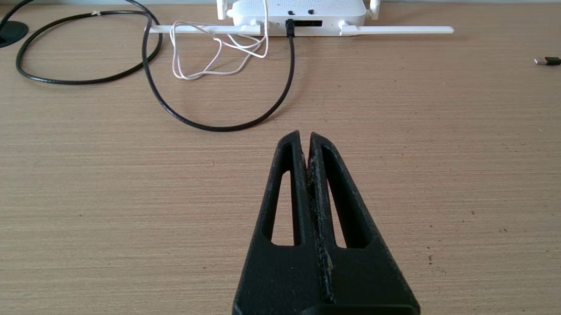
(1) Who's farther from the camera here, the point at [473, 229] or the point at [352, 141]?
Solution: The point at [352, 141].
(2) In terms of depth, which comes first from the camera: the point at [101, 175] or the point at [551, 256]?
Solution: The point at [551, 256].
(3) Please tell me whether the point at [437, 295] or the point at [514, 96] is farther from the camera.
Solution: The point at [514, 96].
(4) Please report the distance between the lens and the point at [481, 8].
Solution: 55.3 cm.
